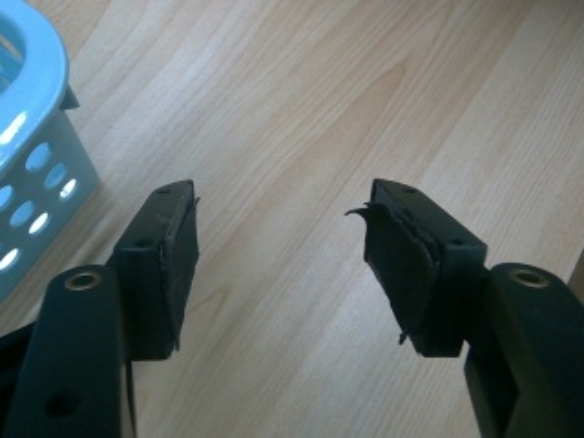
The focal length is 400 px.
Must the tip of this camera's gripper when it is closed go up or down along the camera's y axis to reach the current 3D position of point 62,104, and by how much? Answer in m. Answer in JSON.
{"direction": "up", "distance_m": 0.038}

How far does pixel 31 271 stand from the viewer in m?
0.142

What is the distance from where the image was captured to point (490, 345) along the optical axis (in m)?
0.073

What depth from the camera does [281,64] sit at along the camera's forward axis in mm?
189

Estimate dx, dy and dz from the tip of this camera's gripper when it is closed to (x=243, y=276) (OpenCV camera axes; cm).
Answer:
(-1.9, 1.6, 4.7)

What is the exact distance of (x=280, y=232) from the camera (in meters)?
0.169

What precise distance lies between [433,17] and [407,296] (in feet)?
0.607

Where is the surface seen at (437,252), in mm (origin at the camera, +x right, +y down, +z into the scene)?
(28, 7, 79)

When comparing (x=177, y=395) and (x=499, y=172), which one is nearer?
(x=177, y=395)

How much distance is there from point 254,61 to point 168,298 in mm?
141

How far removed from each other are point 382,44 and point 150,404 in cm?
19.6

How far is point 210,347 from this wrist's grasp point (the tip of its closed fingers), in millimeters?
64

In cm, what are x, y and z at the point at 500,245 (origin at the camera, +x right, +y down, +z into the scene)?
(9.6, 1.2, 19.1)

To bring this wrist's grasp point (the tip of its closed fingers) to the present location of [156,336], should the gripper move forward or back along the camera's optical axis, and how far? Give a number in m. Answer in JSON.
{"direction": "back", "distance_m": 0.033}

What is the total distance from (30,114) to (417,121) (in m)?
0.168

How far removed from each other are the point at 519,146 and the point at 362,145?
0.083 metres

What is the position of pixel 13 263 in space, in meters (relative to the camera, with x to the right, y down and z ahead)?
(-0.095, 0.015, 0.127)

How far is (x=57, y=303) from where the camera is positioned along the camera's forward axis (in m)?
0.065

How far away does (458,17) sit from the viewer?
0.221 metres

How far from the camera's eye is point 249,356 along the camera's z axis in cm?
15.3

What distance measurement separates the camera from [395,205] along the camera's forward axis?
0.316 ft

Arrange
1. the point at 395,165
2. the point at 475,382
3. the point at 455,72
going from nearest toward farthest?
the point at 475,382 → the point at 395,165 → the point at 455,72

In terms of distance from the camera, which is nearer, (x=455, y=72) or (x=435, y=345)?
(x=435, y=345)

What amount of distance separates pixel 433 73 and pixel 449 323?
0.531ft

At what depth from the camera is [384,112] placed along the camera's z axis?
0.195 m

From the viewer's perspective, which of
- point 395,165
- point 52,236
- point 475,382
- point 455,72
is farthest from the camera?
point 455,72

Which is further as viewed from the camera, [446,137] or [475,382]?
[446,137]
